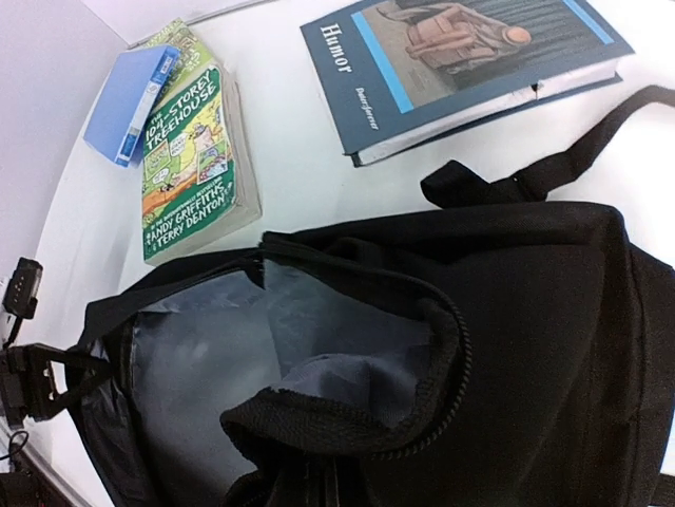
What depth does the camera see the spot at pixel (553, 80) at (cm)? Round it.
Somewhere near 22 cm.
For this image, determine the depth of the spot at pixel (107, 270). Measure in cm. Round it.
Roughly 38 cm from the viewpoint.
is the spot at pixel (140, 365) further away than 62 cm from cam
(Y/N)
N
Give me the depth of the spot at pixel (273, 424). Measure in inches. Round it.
Maybe 3 in.
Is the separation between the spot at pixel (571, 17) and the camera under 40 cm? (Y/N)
Y
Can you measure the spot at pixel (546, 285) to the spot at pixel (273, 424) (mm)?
About 158 mm, straight-line.
